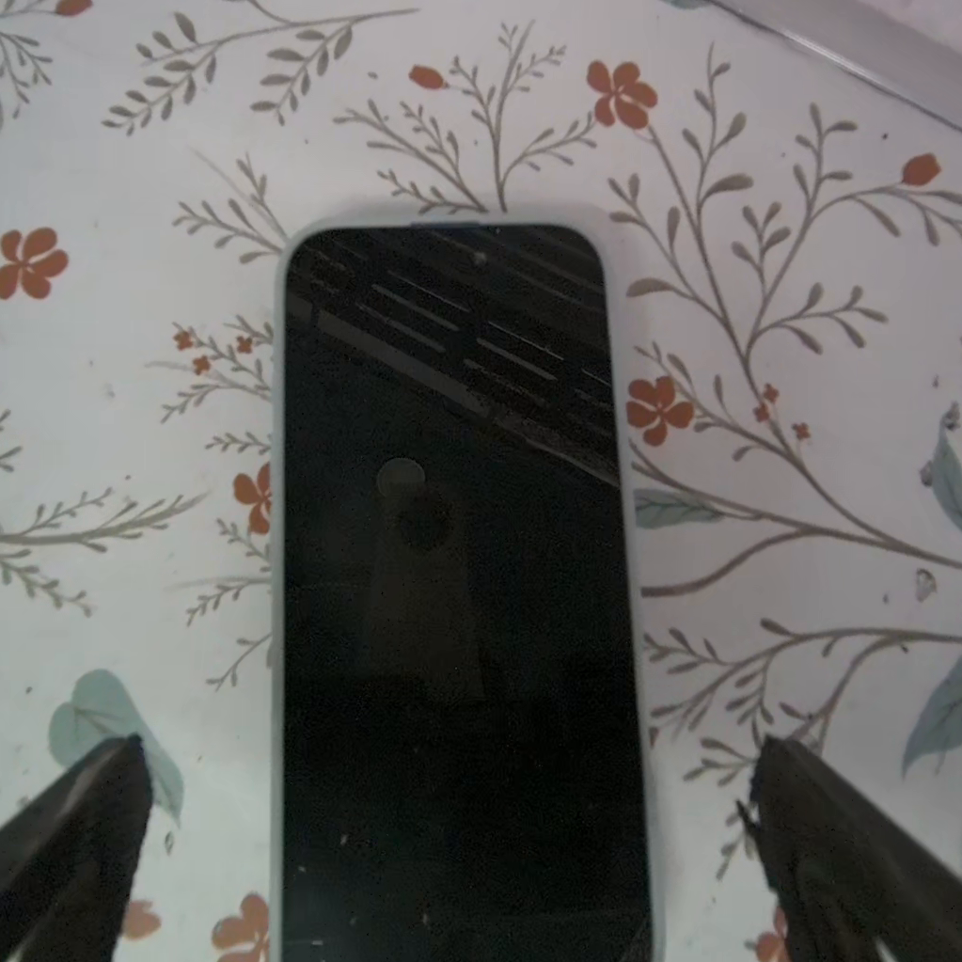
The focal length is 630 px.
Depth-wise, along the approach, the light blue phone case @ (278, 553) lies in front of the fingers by 45 mm.
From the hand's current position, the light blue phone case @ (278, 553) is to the left.
